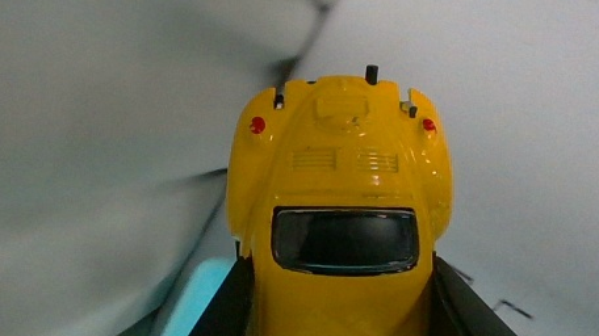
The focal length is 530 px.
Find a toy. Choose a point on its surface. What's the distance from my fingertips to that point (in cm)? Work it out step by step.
Where the fingertips would meet: pixel (329, 263), depth ≈ 10.2 cm
Toy: pixel (340, 184), depth ≈ 9.1 cm
Forward = object depth - fingertip depth = 9.1 - 10.2 = -1.1 cm
Right of the fingertips ≈ 0.1 cm
Down from the fingertips ≈ -1.6 cm
Straight-line distance = √(forward² + right² + down²) = √((-1.1)² + 0.1² + (-1.6)²) = 1.9 cm
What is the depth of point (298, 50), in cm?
35.6
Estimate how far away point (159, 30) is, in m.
0.190
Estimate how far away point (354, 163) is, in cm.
9.3
